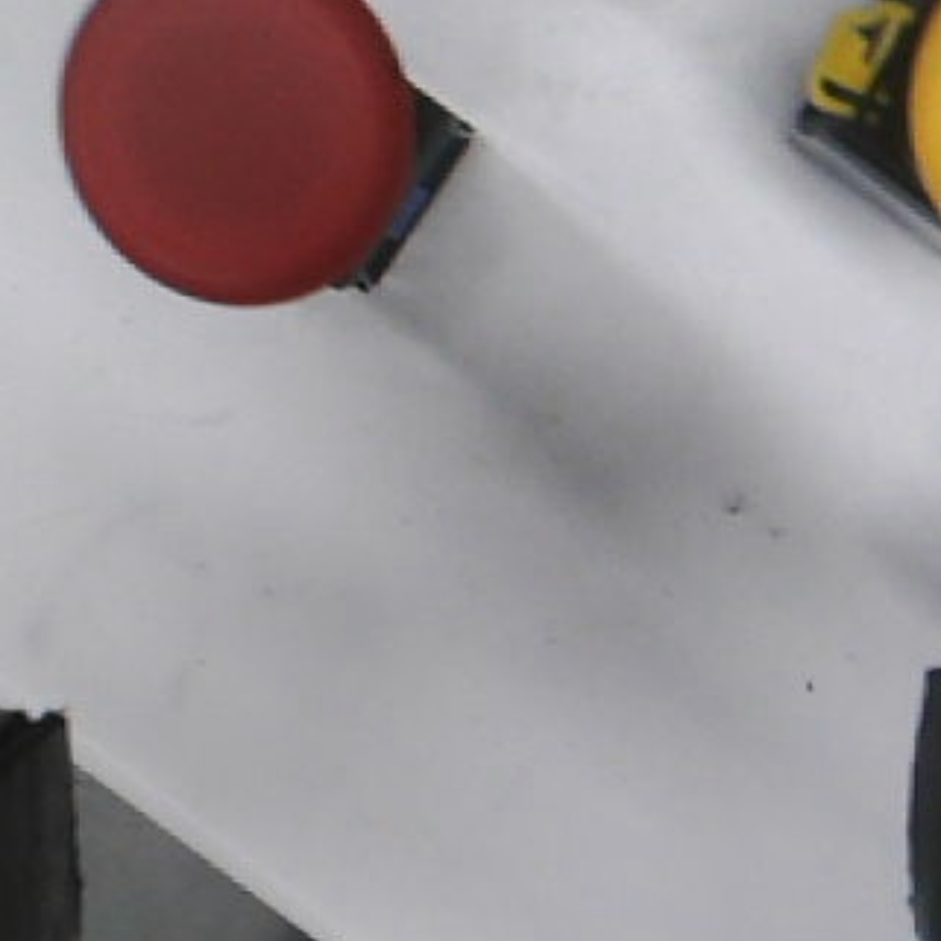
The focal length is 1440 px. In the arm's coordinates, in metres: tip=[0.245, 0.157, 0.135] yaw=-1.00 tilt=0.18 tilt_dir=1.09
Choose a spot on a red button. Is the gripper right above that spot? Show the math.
Red button: pixel (235, 89)
Going straight down, the gripper lands at: (537, 520)
Gap right in the image ~ -0.033 m
Gap up in the image ~ 0.063 m
Image right, in the arm's axes = (cos(yaw), sin(yaw)) = (cos(-1.00), sin(-1.00)) = (0.540, -0.841)
Image up, in the arm's axes = (-sin(yaw), cos(yaw)) = (0.841, 0.540)
Move = gap right * image right + gap up * image up = -0.033 * (0.540, -0.841) + 0.063 * (0.841, 0.540) = (0.035, 0.062) m
New position = tip + move = (0.245, 0.157) + (0.035, 0.062) = (0.280, 0.219) m
Length of the move = sqrt(0.035**2 + 0.062**2) = 0.071 m
Lined up (within 0.02 m)? 0.071 >= 0.02, so no
